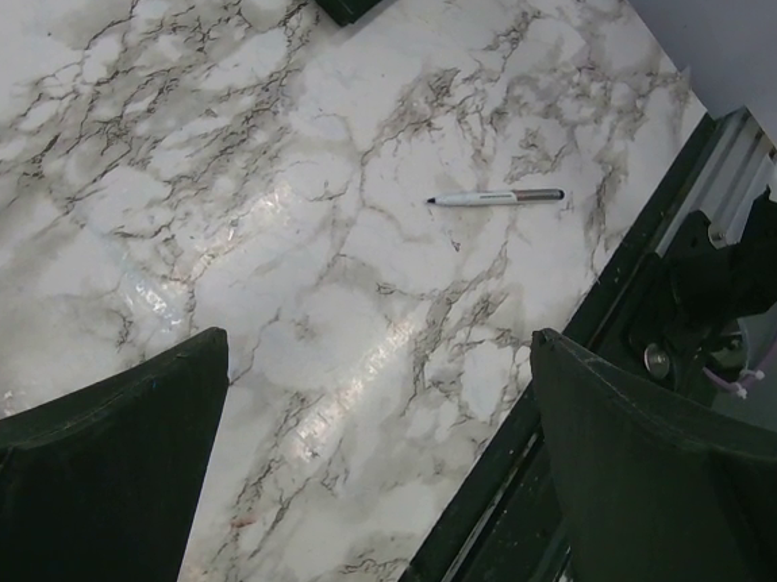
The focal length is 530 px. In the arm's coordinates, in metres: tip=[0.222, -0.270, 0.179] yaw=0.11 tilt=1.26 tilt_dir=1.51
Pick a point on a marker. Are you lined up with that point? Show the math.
Marker: at (508, 197)
Where the gripper would land if lowered straight down: (248, 399)
Error right in the image: about 0.180 m
Error up in the image: about 0.159 m
Image right, in the arm's axes = (cos(yaw), sin(yaw)) = (cos(0.11), sin(0.11)) = (0.994, 0.110)
Image up, in the arm's axes = (-sin(yaw), cos(yaw)) = (-0.110, 0.994)
Move = error right * image right + error up * image up = 0.180 * (0.994, 0.110) + 0.159 * (-0.110, 0.994) = (0.161, 0.178) m
Goal = tip + move = (0.222, -0.270) + (0.161, 0.178) = (0.383, -0.092) m
Distance to move = sqrt(0.161^2 + 0.178^2) = 0.240 m
Lined up (within 0.02 m)? 0.240 >= 0.02, so no
